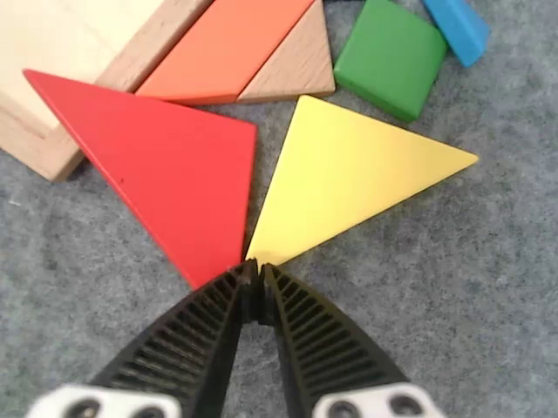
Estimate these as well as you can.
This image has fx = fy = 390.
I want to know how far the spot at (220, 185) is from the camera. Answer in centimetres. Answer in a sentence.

The range from the camera to the spot at (220, 185) is 12.5cm.

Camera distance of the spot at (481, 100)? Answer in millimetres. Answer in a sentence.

From the lens, the spot at (481, 100) is about 151mm away.

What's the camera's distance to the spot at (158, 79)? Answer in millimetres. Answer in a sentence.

In this image, the depth of the spot at (158, 79) is roughly 125mm.

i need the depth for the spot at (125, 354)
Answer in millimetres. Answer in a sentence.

Measured from the camera, the spot at (125, 354) is 83mm away.

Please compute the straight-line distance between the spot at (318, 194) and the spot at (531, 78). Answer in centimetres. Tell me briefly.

Straight-line distance, the spot at (318, 194) to the spot at (531, 78): 10.0cm.

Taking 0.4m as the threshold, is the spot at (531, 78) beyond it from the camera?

no

